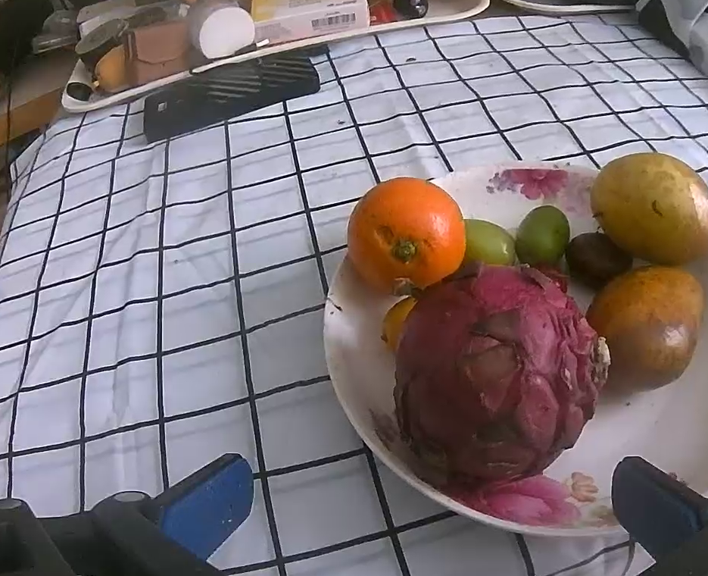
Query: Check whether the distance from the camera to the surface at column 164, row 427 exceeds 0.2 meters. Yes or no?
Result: Yes.
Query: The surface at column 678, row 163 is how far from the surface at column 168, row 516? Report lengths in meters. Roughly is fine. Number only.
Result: 0.25
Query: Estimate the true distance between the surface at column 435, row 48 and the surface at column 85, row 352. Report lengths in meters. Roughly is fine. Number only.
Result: 0.37
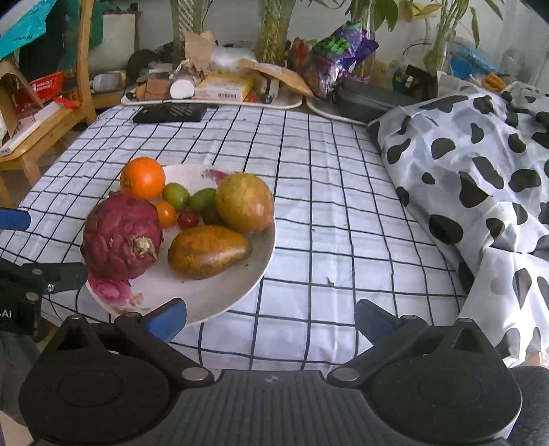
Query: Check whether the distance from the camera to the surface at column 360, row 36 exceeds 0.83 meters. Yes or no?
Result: No.
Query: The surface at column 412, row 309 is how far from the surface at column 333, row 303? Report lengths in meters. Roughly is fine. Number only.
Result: 0.09
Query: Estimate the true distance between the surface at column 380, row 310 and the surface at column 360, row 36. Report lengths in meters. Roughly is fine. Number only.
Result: 0.58
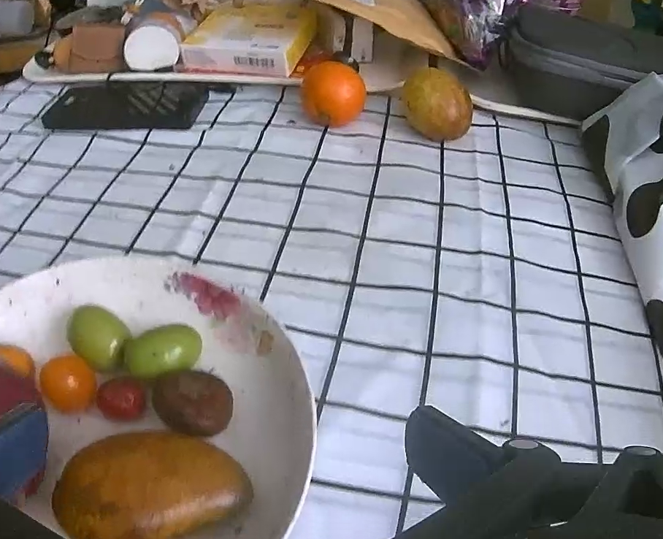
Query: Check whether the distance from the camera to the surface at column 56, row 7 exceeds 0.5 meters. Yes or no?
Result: Yes.
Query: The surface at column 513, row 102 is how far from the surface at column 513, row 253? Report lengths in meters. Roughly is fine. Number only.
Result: 0.19
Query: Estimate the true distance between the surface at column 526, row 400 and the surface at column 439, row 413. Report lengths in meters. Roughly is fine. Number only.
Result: 0.15
